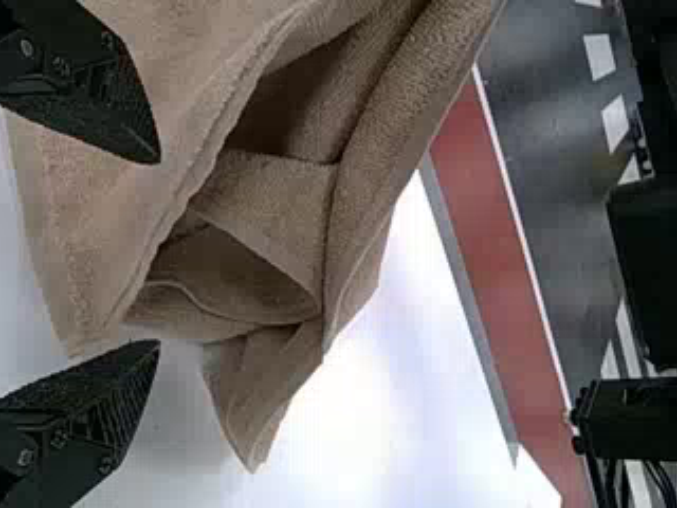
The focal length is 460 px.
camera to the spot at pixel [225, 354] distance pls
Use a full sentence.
The spot at pixel [225, 354] lies at roughly 0.32 m from the camera.

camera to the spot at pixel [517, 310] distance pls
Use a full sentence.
From the look of it, the spot at pixel [517, 310] is 2.84 m from the camera.

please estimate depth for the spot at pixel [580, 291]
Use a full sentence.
The camera is separated from the spot at pixel [580, 291] by 3.94 m.

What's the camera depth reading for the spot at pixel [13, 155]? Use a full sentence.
From where the picture was taken, the spot at pixel [13, 155] is about 0.24 m away.

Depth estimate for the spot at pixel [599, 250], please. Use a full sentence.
From the lens, the spot at pixel [599, 250] is about 4.66 m away.

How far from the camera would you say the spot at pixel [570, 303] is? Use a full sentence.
Along the camera's viewing axis, the spot at pixel [570, 303] is 3.65 m out.

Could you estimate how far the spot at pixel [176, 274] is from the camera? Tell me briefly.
The spot at pixel [176, 274] sits 0.28 m from the camera.

